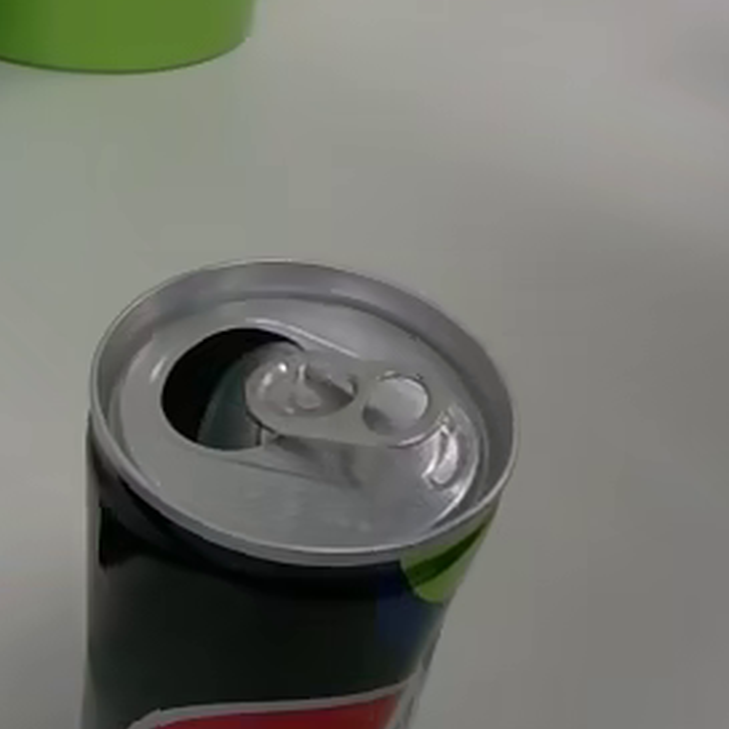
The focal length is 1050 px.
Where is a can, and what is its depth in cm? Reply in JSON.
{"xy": [281, 522], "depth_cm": 11.3}
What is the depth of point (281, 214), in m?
0.354
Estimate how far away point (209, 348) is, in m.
0.136
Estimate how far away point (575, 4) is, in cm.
58.6
